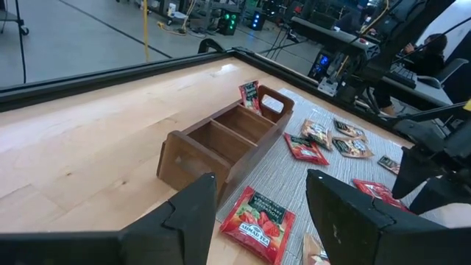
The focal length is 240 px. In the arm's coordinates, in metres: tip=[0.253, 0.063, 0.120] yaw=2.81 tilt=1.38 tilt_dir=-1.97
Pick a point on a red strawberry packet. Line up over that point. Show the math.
Red strawberry packet: at (259, 221)
Where the gripper would land: below the image
Gap right in the image: about 0.055 m
Gap up in the image: about 0.082 m
Image right, in the arm's axes = (cos(yaw), sin(yaw)) = (cos(2.81), sin(2.81)) = (-0.946, 0.326)
Image up, in the arm's axes = (-sin(yaw), cos(yaw)) = (-0.326, -0.946)
Move = gap right * image right + gap up * image up = 0.055 * (-0.946, 0.326) + 0.082 * (-0.326, -0.946) = (-0.079, -0.060) m
Target = tip + move = (0.253, 0.063) + (-0.079, -0.060) = (0.174, 0.003) m
Distance to move = sqrt((-0.079)^2 + (-0.060)^2) = 0.099 m
Lined up already (within 0.02 m)? 0.099 >= 0.02, so no
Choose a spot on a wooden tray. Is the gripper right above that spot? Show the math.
Wooden tray: at (221, 146)
Where the gripper would land: below the image
Gap right in the image: about 0.004 m
Gap up in the image: about 0.167 m
Image right, in the arm's axes = (cos(yaw), sin(yaw)) = (cos(2.81), sin(2.81)) = (-0.946, 0.326)
Image up, in the arm's axes = (-sin(yaw), cos(yaw)) = (-0.326, -0.946)
Move = gap right * image right + gap up * image up = 0.004 * (-0.946, 0.326) + 0.167 * (-0.326, -0.946) = (-0.058, -0.157) m
Target = tip + move = (0.253, 0.063) + (-0.058, -0.157) = (0.195, -0.094) m
Distance to move = sqrt((-0.058)^2 + (-0.157)^2) = 0.167 m
Lined up (within 0.02 m)? 0.167 >= 0.02, so no
